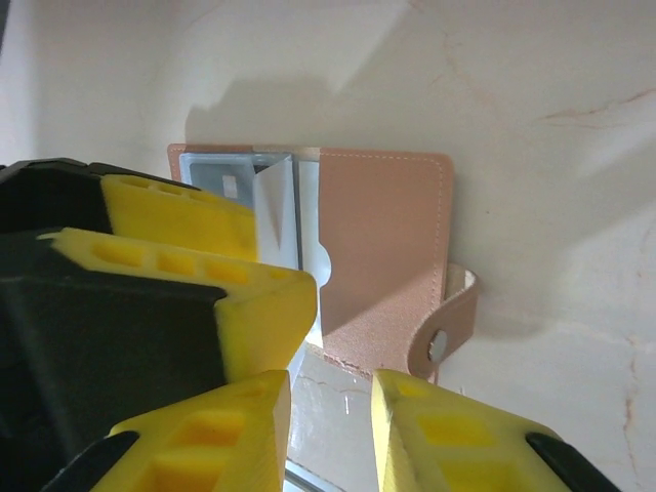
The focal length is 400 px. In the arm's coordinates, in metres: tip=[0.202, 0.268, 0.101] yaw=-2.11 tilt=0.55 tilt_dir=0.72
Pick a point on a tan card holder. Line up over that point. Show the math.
Tan card holder: pixel (397, 306)
Where the gripper would land: (429, 283)
Gap right in the image ≈ -0.012 m
Gap up in the image ≈ -0.014 m
Image right, in the arm's axes = (cos(yaw), sin(yaw)) = (cos(-2.11), sin(-2.11)) = (-0.513, -0.858)
Image up, in the arm's axes = (-sin(yaw), cos(yaw)) = (0.858, -0.513)
Move = gap right * image right + gap up * image up = -0.012 * (-0.513, -0.858) + (-0.014) * (0.858, -0.513) = (-0.006, 0.017) m
Target = tip + move = (0.202, 0.268) + (-0.006, 0.017) = (0.196, 0.285) m
Length of the move = sqrt((-0.006)^2 + 0.017^2) = 0.018 m
Already lined up (within 0.02 m)? 0.018 < 0.02, so yes
